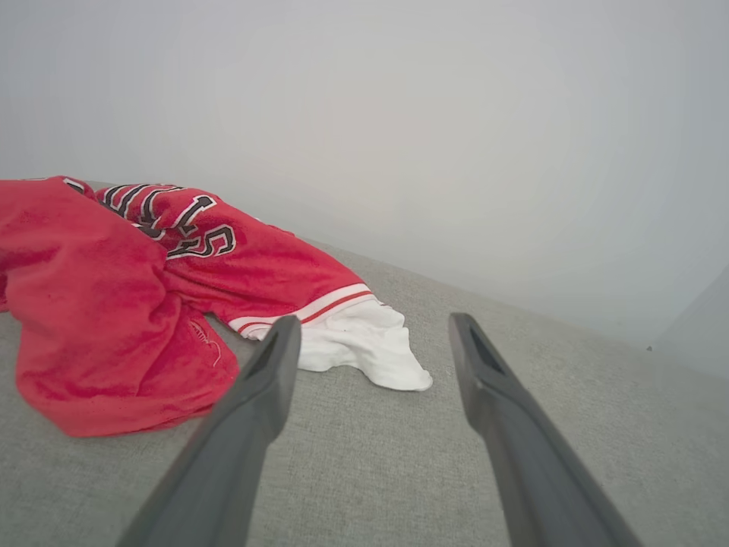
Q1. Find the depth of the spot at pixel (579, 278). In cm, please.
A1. Its depth is about 61.9 centimeters.

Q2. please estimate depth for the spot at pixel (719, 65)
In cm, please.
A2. That's 45.0 centimeters.

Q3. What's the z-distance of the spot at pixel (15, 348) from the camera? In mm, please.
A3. About 230 millimeters.

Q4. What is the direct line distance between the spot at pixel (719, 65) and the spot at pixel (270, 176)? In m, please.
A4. Around 0.628 meters.

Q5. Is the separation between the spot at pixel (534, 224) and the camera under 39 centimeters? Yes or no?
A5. No

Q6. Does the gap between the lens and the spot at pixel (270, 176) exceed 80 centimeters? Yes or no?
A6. No

